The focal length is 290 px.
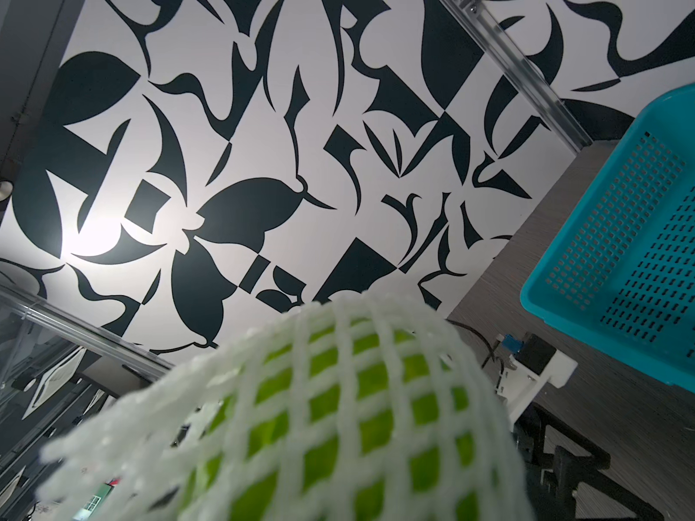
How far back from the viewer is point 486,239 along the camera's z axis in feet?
2.41

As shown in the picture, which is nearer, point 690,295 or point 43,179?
point 690,295

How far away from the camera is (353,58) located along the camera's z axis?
583 millimetres

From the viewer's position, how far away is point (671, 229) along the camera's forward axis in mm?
399

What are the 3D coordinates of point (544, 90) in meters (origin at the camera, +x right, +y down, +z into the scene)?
(0.422, -0.339, 0.612)

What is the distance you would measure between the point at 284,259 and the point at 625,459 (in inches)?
25.45

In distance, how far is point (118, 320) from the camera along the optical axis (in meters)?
0.71

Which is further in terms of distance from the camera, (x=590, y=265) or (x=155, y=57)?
(x=155, y=57)

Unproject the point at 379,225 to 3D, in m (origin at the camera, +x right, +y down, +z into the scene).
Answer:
(0.078, -0.077, 0.702)

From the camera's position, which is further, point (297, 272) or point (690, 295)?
point (297, 272)

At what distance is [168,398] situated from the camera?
0.06m

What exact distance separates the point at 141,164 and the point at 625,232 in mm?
864

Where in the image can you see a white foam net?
(316, 406)

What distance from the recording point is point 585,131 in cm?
62.9

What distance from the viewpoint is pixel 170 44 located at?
546 mm

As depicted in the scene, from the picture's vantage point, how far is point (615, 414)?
0.36 meters

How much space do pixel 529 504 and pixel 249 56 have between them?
0.69 m

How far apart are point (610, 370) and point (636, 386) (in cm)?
3.3
